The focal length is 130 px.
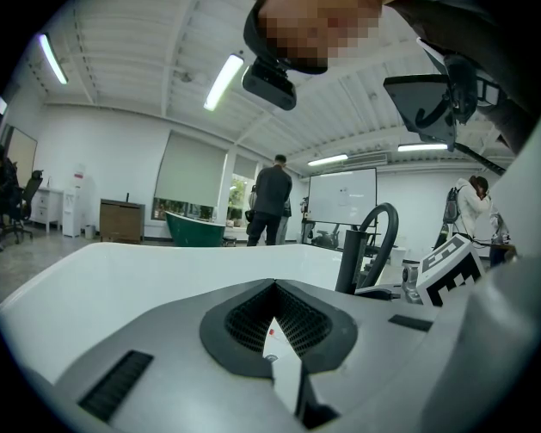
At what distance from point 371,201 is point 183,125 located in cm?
402.3

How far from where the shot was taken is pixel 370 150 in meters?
2.63

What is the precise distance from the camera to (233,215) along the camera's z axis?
3.53m

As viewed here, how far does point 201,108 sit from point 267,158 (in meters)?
2.37

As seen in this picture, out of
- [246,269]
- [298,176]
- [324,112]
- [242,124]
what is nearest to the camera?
[246,269]

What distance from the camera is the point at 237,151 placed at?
331.7 centimetres

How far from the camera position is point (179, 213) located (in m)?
2.64

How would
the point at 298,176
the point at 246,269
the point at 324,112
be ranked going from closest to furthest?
the point at 246,269, the point at 324,112, the point at 298,176

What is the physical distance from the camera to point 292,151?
3.63 m

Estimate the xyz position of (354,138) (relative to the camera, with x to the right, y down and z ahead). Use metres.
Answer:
(1.870, -1.749, 2.328)

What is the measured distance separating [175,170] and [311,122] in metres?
3.10

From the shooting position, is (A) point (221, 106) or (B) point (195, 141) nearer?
(A) point (221, 106)

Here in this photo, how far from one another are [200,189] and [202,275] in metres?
2.84

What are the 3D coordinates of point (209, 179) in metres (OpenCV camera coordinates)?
(-1.521, -0.922, 3.005)

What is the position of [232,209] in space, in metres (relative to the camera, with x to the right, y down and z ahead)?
(-1.038, -0.189, 3.483)

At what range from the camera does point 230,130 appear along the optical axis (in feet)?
9.25

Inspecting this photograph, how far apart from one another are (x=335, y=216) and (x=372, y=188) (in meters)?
0.70

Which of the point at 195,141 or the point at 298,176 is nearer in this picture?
the point at 195,141

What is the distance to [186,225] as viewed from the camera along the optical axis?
6.618ft

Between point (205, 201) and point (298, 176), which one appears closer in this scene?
point (205, 201)

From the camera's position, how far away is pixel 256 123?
2326 mm

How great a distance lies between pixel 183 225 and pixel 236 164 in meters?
2.18

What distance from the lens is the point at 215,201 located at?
318.8 centimetres
